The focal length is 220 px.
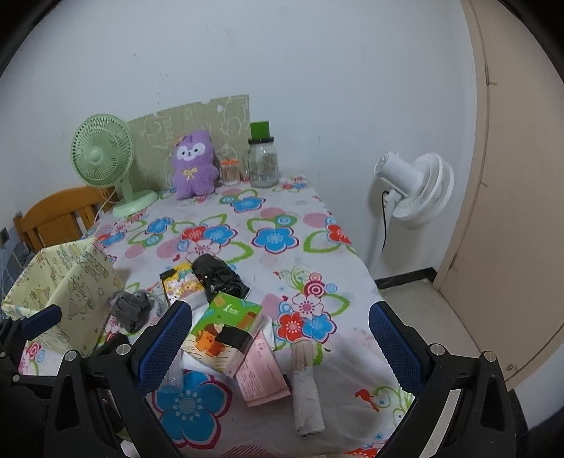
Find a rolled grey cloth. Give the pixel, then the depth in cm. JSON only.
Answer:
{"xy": [130, 310], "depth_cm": 21.4}

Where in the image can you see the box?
(67, 285)

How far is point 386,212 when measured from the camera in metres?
0.685

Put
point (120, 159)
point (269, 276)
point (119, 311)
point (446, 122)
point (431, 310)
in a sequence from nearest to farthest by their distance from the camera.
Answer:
point (119, 311) → point (269, 276) → point (120, 159) → point (446, 122) → point (431, 310)

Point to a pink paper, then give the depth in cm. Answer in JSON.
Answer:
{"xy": [261, 373], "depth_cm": 16.4}

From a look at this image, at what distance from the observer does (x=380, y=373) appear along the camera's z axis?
169 mm

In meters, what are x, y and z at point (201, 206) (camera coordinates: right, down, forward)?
(-0.201, -0.088, 0.524)

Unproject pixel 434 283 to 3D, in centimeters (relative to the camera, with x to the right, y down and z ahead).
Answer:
(99.2, 26.9, 111.8)

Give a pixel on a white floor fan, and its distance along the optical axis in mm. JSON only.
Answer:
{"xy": [412, 194], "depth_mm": 600}

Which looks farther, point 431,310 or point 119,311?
point 431,310

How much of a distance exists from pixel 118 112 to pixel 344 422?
0.947m

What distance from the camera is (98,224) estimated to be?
1.668 feet

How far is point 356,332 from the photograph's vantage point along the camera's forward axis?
0.215 m

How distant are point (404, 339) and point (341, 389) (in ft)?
0.436

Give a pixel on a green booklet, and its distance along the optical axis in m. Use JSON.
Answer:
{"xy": [226, 328], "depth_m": 0.173}

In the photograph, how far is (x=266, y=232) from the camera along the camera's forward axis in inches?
15.69

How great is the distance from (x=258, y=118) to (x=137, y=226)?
48.6 cm

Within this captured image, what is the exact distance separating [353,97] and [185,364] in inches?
32.51

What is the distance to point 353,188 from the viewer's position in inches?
31.09

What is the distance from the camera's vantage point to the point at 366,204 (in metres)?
0.835

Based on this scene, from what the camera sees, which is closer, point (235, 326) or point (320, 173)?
point (235, 326)

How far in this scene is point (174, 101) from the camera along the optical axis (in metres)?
0.537

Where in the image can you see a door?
(511, 211)
